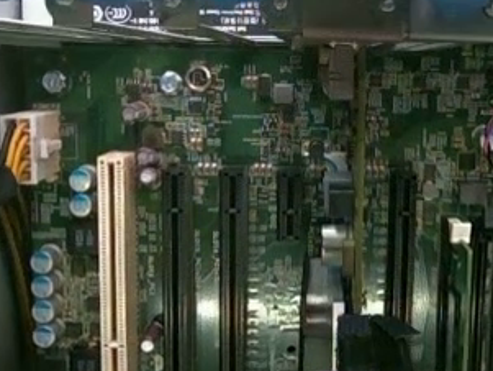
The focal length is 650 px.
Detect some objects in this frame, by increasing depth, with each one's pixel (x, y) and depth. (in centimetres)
- blue capacitor: [82, 179]; 22.7 cm
- blue capacitor: [81, 206]; 22.8 cm
- blue capacitor: [46, 258]; 22.9 cm
- blue capacitor: [46, 335]; 23.0 cm
- blue capacitor: [43, 286]; 23.0 cm
- black PCIe slot: [290, 191]; 23.3 cm
- black PCIe slot: [402, 181]; 23.4 cm

